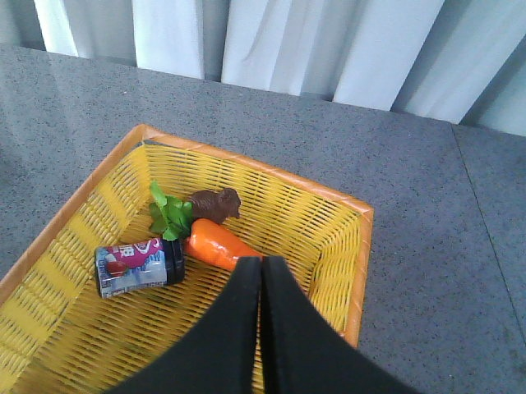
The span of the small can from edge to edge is 42 mm.
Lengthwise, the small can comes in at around 78 mm.
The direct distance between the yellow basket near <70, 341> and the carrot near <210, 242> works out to 152 mm.
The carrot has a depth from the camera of 401 mm.
